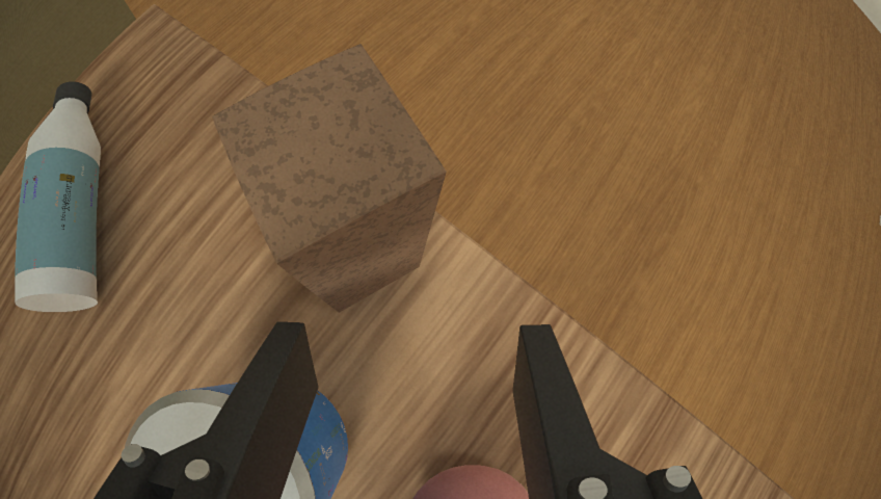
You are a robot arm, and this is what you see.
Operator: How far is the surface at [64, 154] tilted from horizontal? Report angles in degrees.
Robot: ~45°
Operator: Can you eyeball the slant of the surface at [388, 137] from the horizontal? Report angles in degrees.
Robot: ~0°
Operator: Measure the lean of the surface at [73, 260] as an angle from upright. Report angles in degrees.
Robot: ~23°
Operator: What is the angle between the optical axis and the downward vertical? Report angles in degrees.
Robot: ~15°
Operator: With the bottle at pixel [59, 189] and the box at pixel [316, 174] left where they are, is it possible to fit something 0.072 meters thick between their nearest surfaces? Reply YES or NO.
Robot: YES
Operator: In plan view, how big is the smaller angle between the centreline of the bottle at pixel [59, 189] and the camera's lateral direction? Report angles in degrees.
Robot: ~77°
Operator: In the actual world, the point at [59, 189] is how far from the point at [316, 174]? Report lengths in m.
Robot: ~0.205 meters
